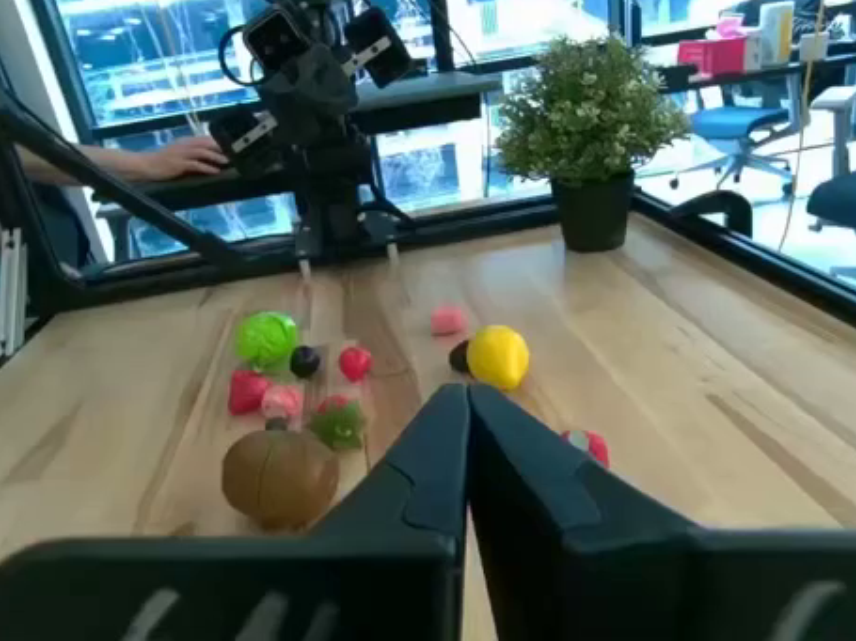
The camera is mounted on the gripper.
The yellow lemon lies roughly twelve inches from the fingertips.
